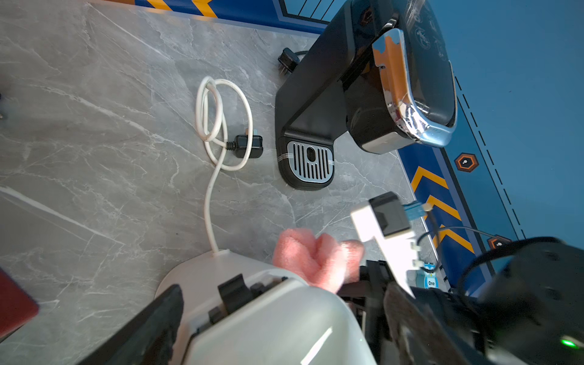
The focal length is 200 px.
How far must the end effector move forward until its tips are level with the black plug located at (236,146), in m?
0.242 meters
Tell me whether the black plug located at (236,146) sits left of the fingers.
yes
Given the gripper's current pointing direction, how far ahead of the fingertips is the pink cloth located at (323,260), in m?
0.089 meters
Please tell me how far I should go up or down in the end effector's frame to center on the black coffee machine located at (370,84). (in m)
0.074 meters up
Left or right: where is the pink cloth relative to the jaws?
right
In image terms, is the black coffee machine left of the end effector?
no
In the direction the fingers point, how far is the black coffee machine ahead of the jaws, in m?
0.182 meters
